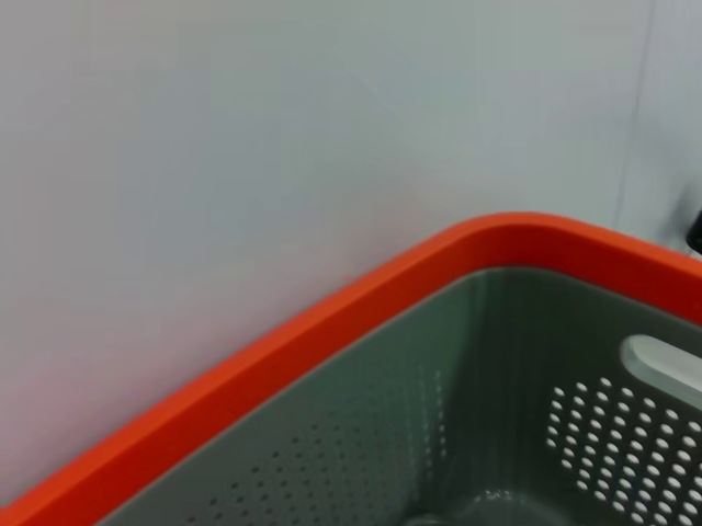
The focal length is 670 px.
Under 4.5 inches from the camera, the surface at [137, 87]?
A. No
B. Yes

A. No

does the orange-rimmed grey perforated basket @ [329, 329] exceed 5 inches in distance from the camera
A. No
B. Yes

B. Yes

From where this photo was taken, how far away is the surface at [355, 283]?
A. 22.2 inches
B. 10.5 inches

B. 10.5 inches

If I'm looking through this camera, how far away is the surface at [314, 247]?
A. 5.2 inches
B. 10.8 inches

B. 10.8 inches

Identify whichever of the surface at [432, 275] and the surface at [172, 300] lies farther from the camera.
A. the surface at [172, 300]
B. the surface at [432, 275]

B. the surface at [432, 275]

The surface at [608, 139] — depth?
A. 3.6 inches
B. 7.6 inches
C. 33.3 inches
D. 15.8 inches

D. 15.8 inches

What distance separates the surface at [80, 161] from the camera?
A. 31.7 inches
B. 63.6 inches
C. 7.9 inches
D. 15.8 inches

C. 7.9 inches

